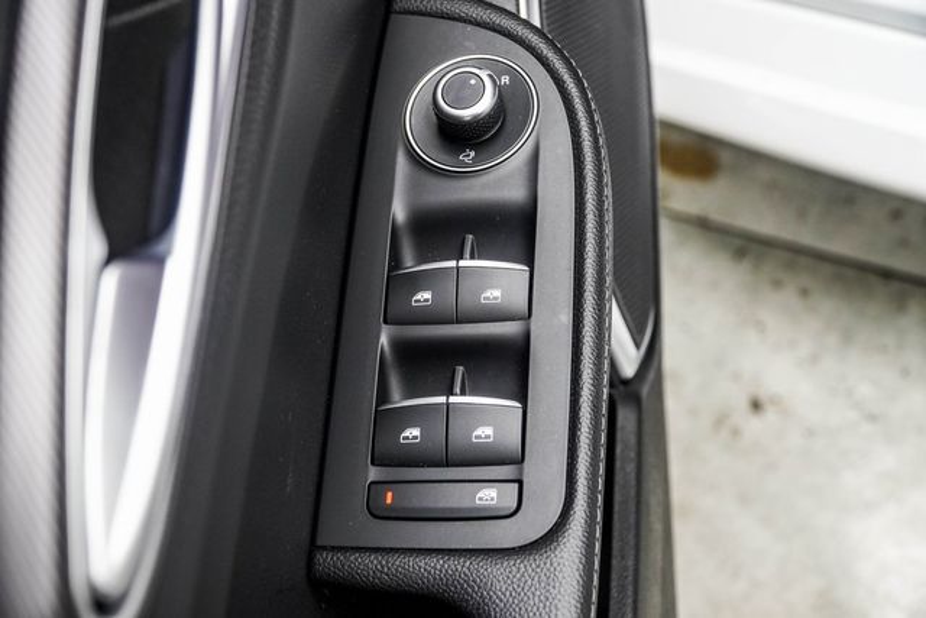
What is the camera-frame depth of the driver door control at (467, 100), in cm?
50.8
